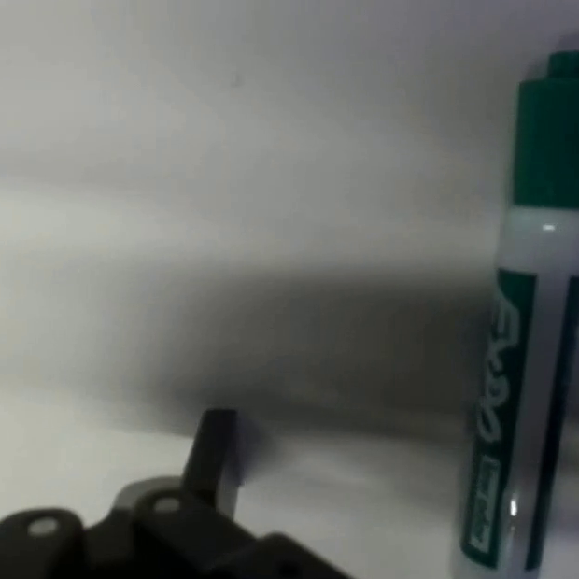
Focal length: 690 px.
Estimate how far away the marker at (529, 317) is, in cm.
13.3
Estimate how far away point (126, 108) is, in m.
0.139
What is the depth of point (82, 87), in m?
0.138
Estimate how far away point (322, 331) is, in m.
0.151
